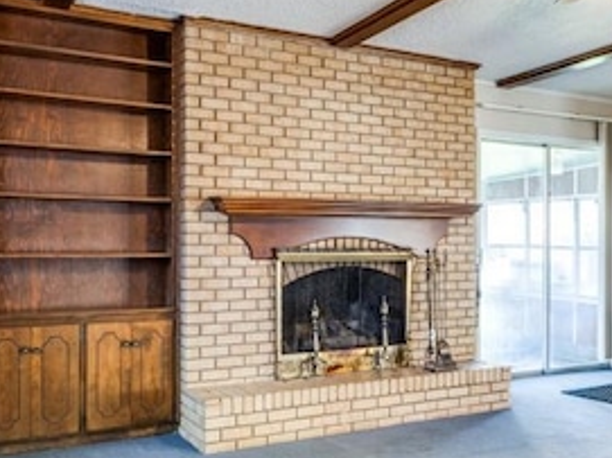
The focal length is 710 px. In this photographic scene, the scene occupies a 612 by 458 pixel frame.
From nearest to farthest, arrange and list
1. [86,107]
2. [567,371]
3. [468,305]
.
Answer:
[86,107] → [468,305] → [567,371]

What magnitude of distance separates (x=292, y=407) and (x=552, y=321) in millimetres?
3327

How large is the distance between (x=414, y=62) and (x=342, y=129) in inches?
33.5

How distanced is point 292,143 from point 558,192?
3.06m

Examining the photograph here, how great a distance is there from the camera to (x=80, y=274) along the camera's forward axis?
450 centimetres

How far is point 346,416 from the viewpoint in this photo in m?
4.41

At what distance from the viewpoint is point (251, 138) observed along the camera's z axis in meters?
4.71

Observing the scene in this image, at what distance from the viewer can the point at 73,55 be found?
4420mm

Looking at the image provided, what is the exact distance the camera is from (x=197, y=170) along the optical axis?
4.53 m

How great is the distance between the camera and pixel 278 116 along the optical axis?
4.82 metres

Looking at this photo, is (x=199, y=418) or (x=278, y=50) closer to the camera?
(x=199, y=418)

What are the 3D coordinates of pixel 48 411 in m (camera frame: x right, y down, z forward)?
(-1.47, 1.05, 4.12)

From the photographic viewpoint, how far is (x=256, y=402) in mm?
4153

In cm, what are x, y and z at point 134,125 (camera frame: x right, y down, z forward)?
(-110, -66, 471)

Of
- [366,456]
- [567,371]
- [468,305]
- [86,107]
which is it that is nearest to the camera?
[366,456]

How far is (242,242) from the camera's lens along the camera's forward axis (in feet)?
15.1

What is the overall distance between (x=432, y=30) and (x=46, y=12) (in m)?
2.41

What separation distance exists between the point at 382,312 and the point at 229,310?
3.86 feet

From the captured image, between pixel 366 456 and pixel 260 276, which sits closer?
pixel 366 456

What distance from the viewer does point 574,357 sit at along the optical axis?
262 inches

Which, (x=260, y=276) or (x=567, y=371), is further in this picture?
(x=567, y=371)

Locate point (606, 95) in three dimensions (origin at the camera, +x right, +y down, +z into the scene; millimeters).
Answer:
(2813, -1236, 6618)

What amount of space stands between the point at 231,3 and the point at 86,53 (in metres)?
0.94
